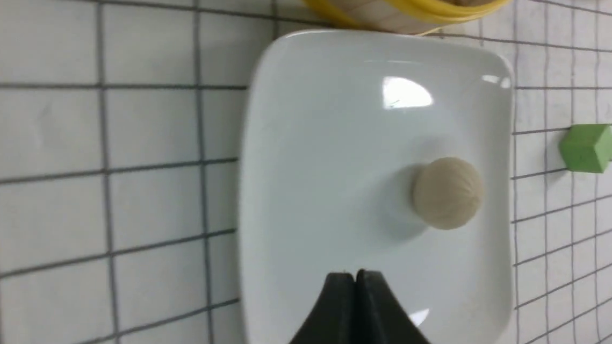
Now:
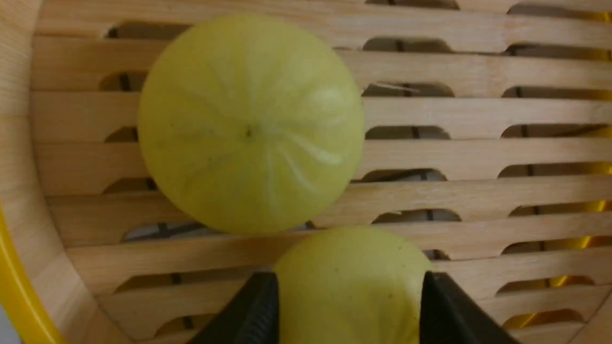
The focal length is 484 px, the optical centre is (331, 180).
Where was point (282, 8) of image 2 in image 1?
out of view
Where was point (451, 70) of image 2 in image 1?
out of view
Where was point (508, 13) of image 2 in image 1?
out of view
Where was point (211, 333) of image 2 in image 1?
on the gripper
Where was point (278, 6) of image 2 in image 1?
out of view
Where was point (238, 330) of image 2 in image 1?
on the gripper
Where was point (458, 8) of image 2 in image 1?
out of view
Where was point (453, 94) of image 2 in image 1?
out of view
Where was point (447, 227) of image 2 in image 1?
out of view
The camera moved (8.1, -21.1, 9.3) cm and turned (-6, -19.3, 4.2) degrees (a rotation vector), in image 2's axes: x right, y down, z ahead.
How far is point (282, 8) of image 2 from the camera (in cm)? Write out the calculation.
Match in image 1: out of view, so can't triangulate
Estimated depth ~ 13.8 cm
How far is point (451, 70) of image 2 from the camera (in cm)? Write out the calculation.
Match in image 1: out of view, so can't triangulate
Estimated depth ~ 15.6 cm
